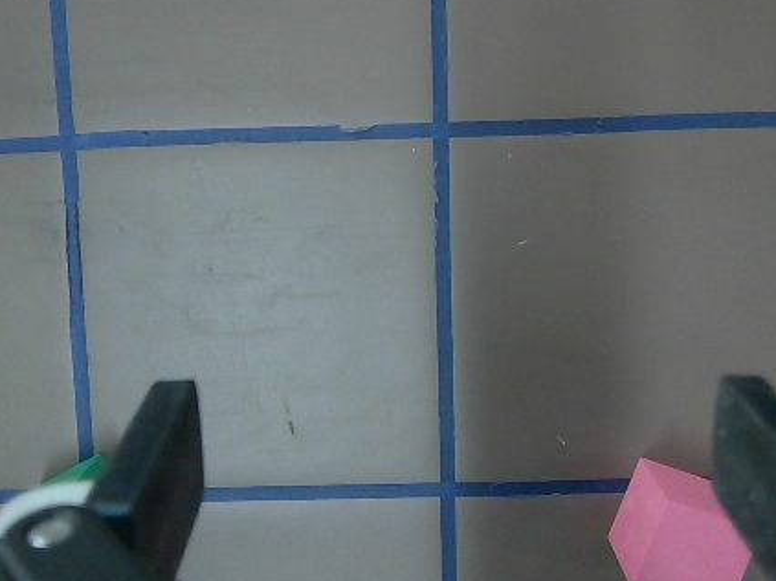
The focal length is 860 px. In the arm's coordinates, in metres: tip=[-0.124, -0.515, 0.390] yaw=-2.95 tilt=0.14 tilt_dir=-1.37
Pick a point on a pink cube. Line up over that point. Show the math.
Pink cube: at (683, 554)
Spot straight below the gripper: (428, 207)
Offset right in the image ≈ 0.145 m
Offset up in the image ≈ -0.201 m
Image right, in the arm's axes = (cos(yaw), sin(yaw)) = (cos(-2.95), sin(-2.95)) = (-0.982, -0.190)
Image up, in the arm's axes = (-sin(yaw), cos(yaw)) = (0.190, -0.982)
Move = offset right × image right + offset up × image up = 0.145 × (-0.982, -0.190) + (-0.201) × (0.190, -0.982) = (-0.181, 0.170) m
Goal = tip + move = (-0.124, -0.515) + (-0.181, 0.170) = (-0.305, -0.345) m
Length of the move = √((-0.181)² + 0.170²) = 0.248 m
Lined up before moving (within 0.02 m)? 0.248 ≥ 0.02, so no
